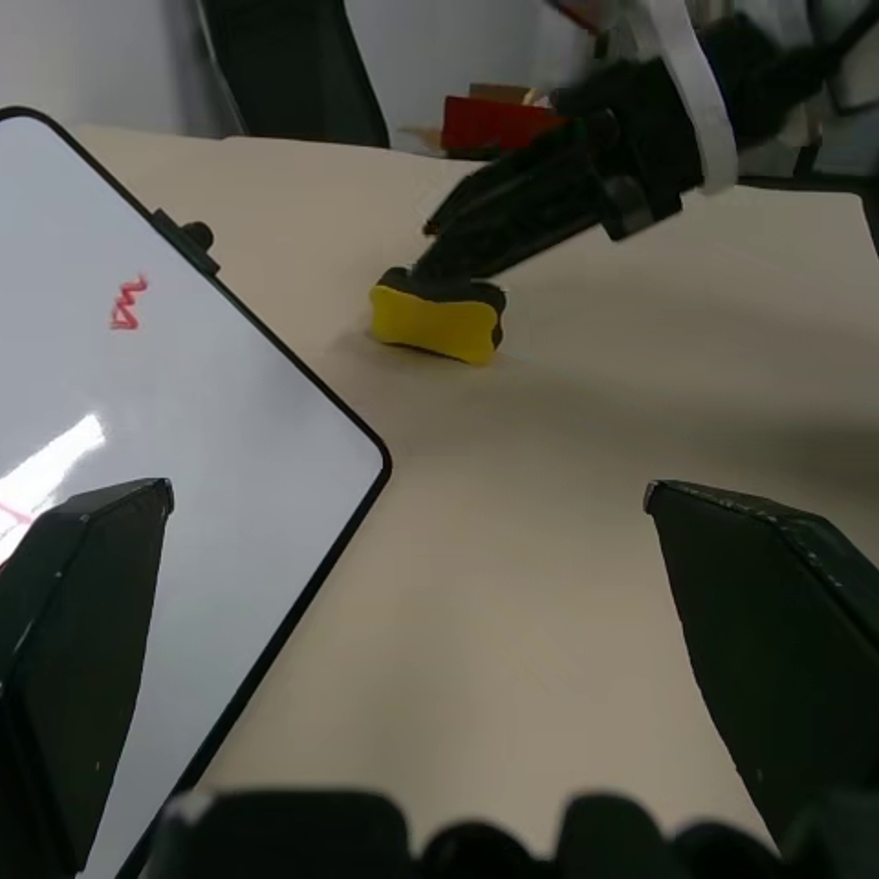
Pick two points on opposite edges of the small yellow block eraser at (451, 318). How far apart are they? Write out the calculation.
Actual size ≈ 6.7 cm
Edge pixels: (370, 305), (500, 326)
Apparent size = √((500 - 370)² + (326 - 305)²) = 132 px
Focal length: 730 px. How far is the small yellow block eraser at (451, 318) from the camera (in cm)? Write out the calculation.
Distance = focal length × actual size / apparent size = 730 × 6.7 / 132 = 37.1 cm
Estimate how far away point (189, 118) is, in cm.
96.6
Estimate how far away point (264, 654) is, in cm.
21.6
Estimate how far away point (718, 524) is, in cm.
8.4
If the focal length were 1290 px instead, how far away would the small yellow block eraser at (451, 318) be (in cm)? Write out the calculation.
Distance = focal length × actual size / apparent size = 1290 × 6.7 / 132 = 65.5 cm
